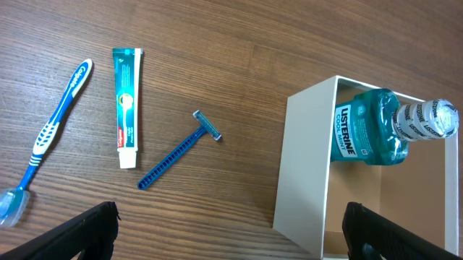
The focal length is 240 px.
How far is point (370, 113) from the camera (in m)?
0.22
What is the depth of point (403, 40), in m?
0.43
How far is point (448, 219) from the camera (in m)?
0.28
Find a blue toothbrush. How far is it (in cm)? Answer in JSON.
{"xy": [13, 196], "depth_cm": 22.8}
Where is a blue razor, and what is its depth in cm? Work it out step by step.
Position in the image: (206, 128)
Edges: (143, 189), (210, 122)
Size in the image = √((210 - 143)² + (189 - 122)²) = 95 px
Real size ≈ 10.9 cm
Distance = focal length × real size / size in the image = 240 × 10.9 / 95 = 27.5 cm
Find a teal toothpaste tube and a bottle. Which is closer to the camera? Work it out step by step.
Teal toothpaste tube: pixel (126, 55), depth ≈ 27.8 cm
Bottle: pixel (377, 126), depth ≈ 21.8 cm
Compare the depths: 21.8 < 27.8
Answer: bottle
